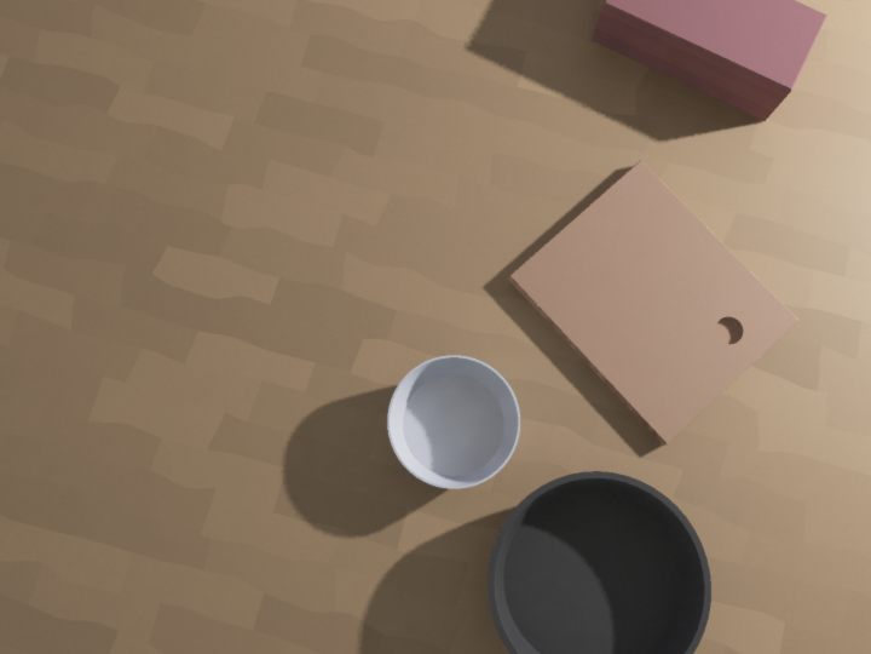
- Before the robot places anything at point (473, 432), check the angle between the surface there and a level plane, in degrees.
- 0 deg
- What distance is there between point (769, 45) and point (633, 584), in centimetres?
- 28.5 centimetres
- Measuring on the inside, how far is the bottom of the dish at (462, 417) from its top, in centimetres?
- 2.3 centimetres
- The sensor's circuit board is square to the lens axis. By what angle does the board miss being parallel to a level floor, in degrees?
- 11 deg
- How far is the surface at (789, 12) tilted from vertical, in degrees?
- 90 deg
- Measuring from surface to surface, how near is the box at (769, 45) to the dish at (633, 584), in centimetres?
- 21.5 centimetres
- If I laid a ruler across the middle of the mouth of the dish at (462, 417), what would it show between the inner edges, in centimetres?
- 6.4 centimetres
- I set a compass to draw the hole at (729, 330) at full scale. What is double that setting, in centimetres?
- 1.5 centimetres
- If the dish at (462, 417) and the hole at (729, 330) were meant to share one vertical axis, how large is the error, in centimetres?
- 15.3 centimetres
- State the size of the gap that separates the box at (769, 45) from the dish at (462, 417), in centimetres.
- 19.7 centimetres
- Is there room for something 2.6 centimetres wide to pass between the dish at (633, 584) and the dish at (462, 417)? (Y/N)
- N
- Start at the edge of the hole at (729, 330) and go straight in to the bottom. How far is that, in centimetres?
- 0.4 centimetres
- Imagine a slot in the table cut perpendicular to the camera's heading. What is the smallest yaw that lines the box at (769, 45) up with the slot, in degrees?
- 27 deg
